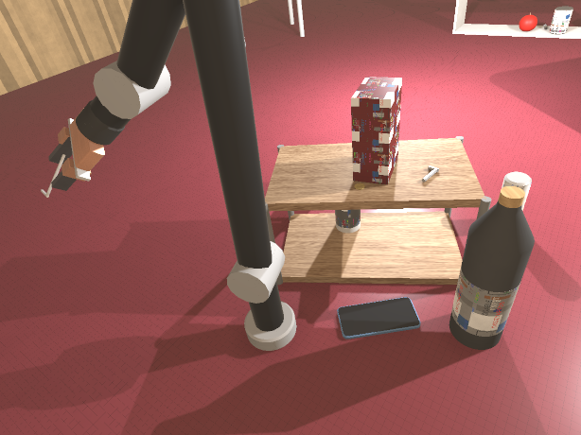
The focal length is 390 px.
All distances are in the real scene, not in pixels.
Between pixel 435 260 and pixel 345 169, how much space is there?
0.281 meters

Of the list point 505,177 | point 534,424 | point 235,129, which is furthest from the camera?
point 505,177

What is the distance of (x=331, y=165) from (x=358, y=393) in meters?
0.434

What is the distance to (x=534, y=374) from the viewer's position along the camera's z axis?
64.3cm

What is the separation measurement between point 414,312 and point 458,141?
372 millimetres

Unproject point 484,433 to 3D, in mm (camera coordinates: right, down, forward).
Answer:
(292, 325, 585)

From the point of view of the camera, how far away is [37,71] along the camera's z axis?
94.48 inches

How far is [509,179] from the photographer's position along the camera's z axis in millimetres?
843

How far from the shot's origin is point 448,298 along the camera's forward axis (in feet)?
2.567

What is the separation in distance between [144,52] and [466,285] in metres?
0.581

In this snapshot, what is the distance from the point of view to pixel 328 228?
96.8cm

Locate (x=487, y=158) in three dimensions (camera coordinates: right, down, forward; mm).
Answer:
(587, -176, 1153)

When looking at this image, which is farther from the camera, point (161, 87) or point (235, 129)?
point (161, 87)

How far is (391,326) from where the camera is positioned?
0.739 meters

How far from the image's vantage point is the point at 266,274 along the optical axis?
2.071 ft

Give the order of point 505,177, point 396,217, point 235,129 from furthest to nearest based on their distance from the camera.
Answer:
point 396,217 → point 505,177 → point 235,129

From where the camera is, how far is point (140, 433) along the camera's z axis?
65.0 centimetres

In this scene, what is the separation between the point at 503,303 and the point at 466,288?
56 mm

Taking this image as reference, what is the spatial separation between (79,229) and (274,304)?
0.735 meters

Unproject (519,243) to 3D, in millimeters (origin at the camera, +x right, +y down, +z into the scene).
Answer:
(319, 36, 541)

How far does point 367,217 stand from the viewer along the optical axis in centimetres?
98.4

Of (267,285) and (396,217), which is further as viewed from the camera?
(396,217)

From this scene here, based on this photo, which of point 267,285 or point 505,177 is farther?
point 505,177
